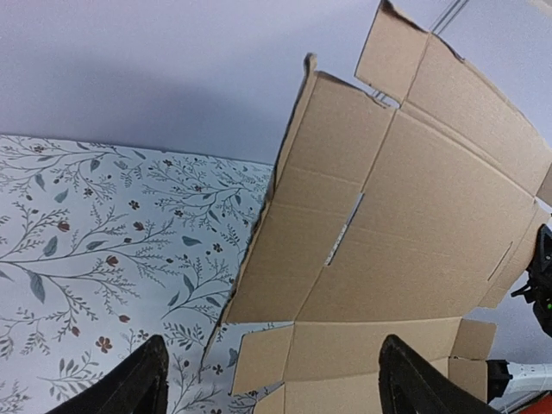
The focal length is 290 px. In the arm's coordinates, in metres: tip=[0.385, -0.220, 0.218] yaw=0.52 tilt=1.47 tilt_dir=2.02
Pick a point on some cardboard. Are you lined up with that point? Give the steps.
Cardboard: at (445, 170)
Spot straight below the gripper: below the picture
Offset right in the picture ≈ 0.091 m
Offset up in the picture ≈ 0.121 m
Picture right, in the arm's axes = (cos(yaw), sin(yaw)) = (cos(0.52), sin(0.52)) = (0.868, 0.497)
Picture up, in the arm's axes = (-sin(yaw), cos(yaw)) = (-0.497, 0.868)
Move = offset right * picture right + offset up * picture up = 0.091 * (0.868, 0.497) + 0.121 * (-0.497, 0.868) = (0.019, 0.150) m
Goal = tip + move = (0.385, -0.220) + (0.019, 0.150) = (0.404, -0.070) m
Distance to move = sqrt(0.019^2 + 0.150^2) = 0.151 m
Lined up (within 0.02 m)? 0.151 >= 0.02, so no
